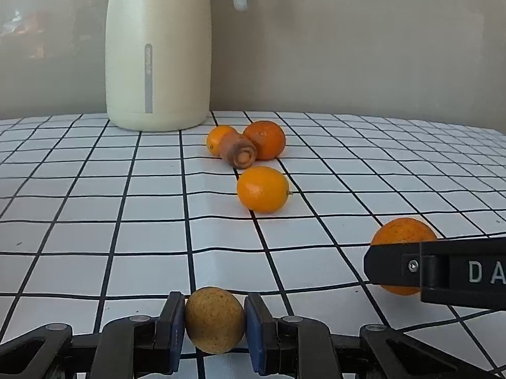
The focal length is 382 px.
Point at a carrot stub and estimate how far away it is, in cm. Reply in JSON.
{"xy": [242, 150], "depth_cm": 33.8}
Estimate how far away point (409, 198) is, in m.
0.309
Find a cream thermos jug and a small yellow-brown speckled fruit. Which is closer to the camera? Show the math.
Cream thermos jug: at (159, 28), depth ~ 38.7 cm
Small yellow-brown speckled fruit: at (214, 320), depth ~ 13.4 cm
Depths: 13.4 < 38.7
Answer: small yellow-brown speckled fruit
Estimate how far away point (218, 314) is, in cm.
13.5
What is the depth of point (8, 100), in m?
0.530
